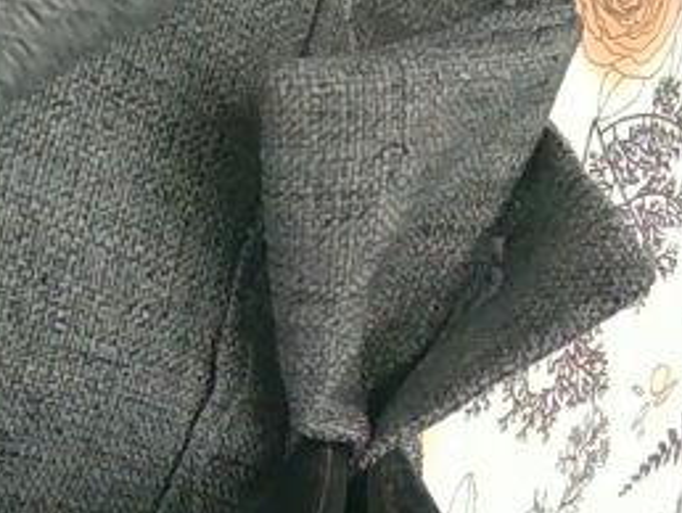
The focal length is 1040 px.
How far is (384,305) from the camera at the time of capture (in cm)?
13.4

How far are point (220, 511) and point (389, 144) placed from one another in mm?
56

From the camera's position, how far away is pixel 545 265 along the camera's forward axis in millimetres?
135

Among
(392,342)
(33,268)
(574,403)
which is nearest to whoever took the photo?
(33,268)

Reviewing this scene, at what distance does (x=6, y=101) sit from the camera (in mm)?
107

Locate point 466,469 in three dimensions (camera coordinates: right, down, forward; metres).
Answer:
(0.024, 0.040, 0.194)

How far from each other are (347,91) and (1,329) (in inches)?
1.84

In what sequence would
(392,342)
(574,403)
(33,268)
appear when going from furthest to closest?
(574,403), (392,342), (33,268)

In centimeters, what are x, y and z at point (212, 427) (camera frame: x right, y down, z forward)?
(-1.7, 2.3, 13.7)

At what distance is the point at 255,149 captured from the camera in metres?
0.137

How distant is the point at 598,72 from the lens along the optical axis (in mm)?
199

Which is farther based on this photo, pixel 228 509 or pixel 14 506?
pixel 228 509

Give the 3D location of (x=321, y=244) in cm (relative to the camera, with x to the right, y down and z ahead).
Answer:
(-0.2, -0.1, 12.4)

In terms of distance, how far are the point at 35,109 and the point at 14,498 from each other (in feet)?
0.147

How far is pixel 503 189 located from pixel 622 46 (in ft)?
0.256

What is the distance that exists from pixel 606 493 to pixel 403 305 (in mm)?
115

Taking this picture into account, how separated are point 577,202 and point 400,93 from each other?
3.1cm

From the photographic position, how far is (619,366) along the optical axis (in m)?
0.223

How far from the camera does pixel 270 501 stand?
11.3 cm

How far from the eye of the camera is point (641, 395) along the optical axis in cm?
23.1

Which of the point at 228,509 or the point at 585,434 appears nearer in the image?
the point at 228,509

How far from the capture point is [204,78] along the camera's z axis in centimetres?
12.9
